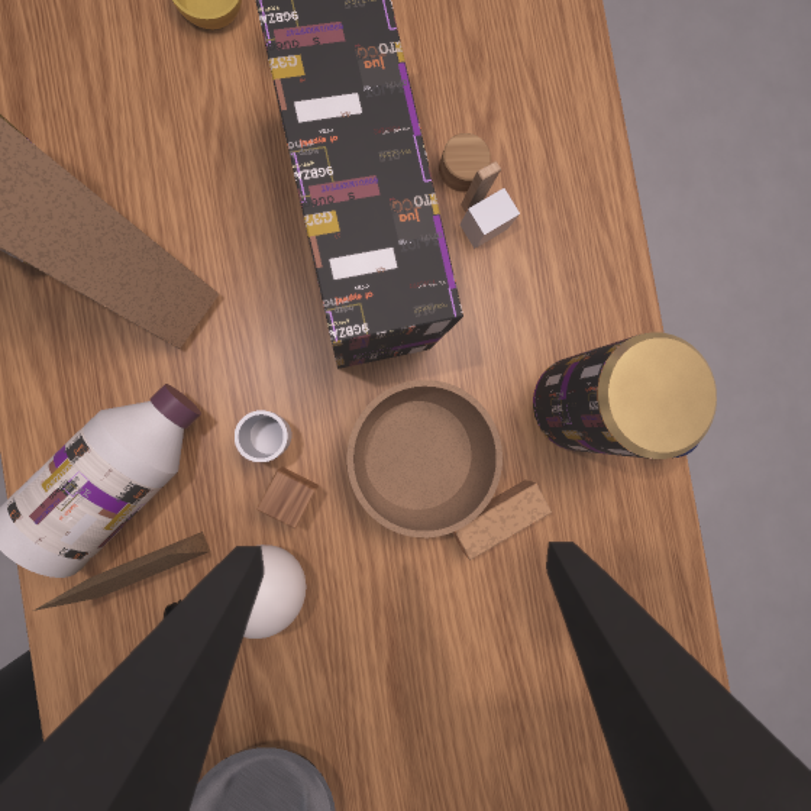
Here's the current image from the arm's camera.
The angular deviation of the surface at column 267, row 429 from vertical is 90 deg.
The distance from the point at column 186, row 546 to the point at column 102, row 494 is 6 cm.
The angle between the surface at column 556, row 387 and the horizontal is 90 deg.
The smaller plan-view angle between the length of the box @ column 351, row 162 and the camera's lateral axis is 77 deg.
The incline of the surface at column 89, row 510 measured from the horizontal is 29 deg.
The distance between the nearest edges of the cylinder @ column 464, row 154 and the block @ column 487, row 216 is 2 cm.
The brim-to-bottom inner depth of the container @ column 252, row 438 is 3 cm.
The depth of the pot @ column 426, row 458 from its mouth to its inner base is 4 cm.
